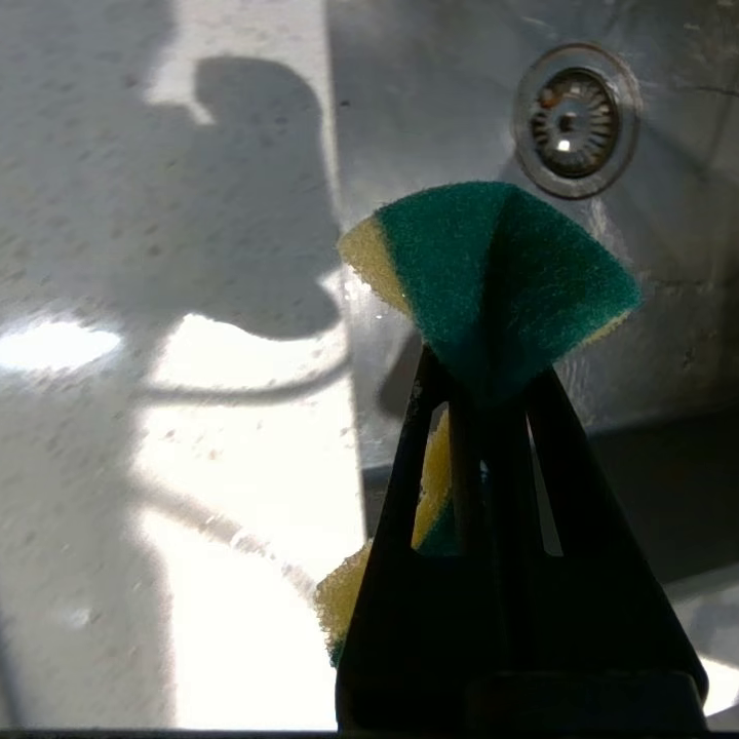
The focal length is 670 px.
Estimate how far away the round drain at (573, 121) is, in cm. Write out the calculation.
Actual size ≈ 12.1 cm
Endpoints: (559, 196), (589, 46)
Size in pixels = sqrt((589 - 559)^2 + (196 - 46)^2) = 153 px
Distance = focal length * actual size / size in pixels = 670 * 12.1 / 153 = 53.0 cm
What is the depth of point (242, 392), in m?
0.281
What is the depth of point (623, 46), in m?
0.548
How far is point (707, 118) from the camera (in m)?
0.595
